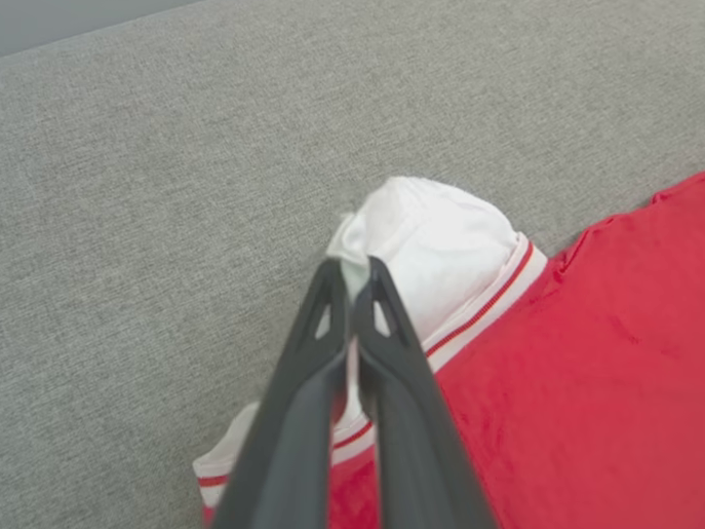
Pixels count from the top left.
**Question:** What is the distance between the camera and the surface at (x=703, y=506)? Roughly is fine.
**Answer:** 20 cm.

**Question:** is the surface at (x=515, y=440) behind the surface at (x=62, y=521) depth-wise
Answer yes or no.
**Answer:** Yes.

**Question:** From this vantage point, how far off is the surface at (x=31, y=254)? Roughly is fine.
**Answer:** 19 cm.

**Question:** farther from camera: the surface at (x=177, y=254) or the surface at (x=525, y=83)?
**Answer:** The surface at (x=525, y=83).

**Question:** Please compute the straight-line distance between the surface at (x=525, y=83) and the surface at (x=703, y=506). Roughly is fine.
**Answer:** 21 cm.

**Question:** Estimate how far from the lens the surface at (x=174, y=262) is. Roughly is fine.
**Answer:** 20 cm.

